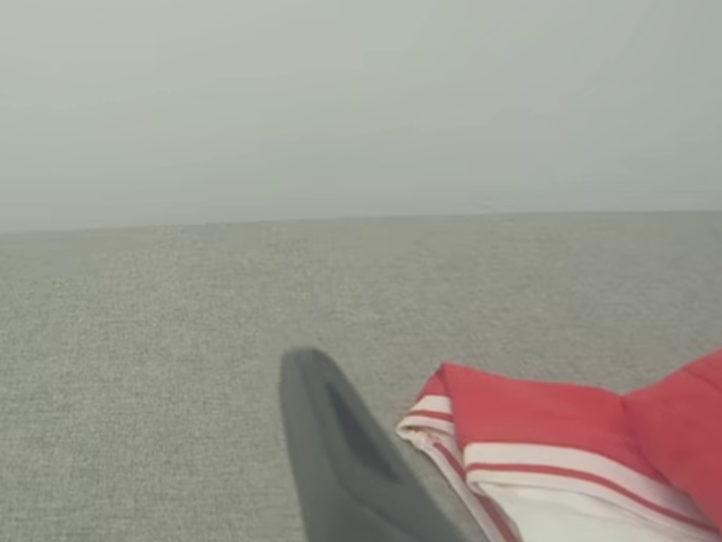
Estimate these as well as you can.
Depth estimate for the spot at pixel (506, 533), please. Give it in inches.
Approximately 10 inches.

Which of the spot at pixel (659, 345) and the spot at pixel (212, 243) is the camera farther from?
The spot at pixel (212, 243).

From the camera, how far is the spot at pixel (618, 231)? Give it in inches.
Approximately 20 inches.

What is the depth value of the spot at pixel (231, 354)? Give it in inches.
Approximately 14 inches.

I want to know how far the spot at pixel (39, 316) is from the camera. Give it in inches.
Approximately 14 inches.

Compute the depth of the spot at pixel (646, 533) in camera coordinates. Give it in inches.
Approximately 10 inches.

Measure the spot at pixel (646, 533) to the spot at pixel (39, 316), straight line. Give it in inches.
Approximately 11 inches.

